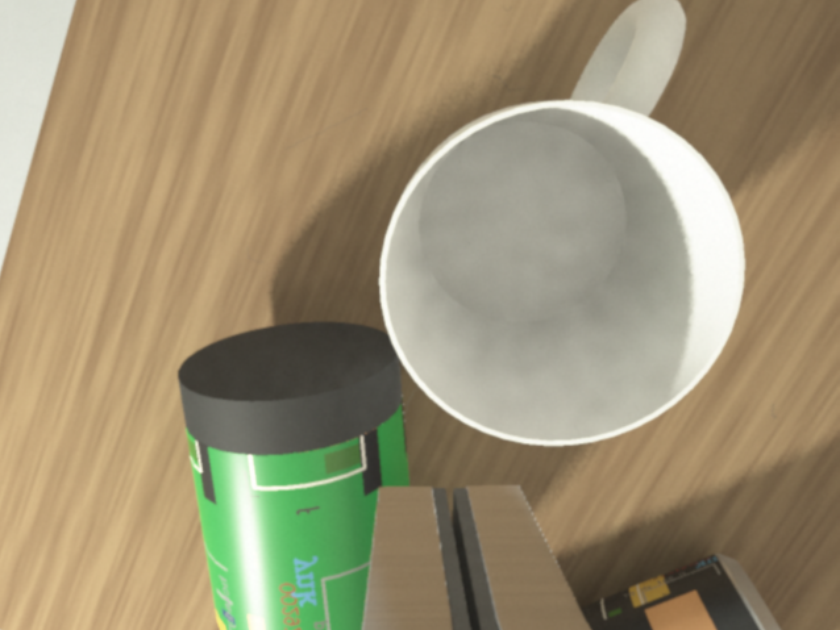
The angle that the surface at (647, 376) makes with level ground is 89 degrees.
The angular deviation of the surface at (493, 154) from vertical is 90 degrees.
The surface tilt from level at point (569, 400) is 88 degrees.
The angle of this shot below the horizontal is 72 degrees.
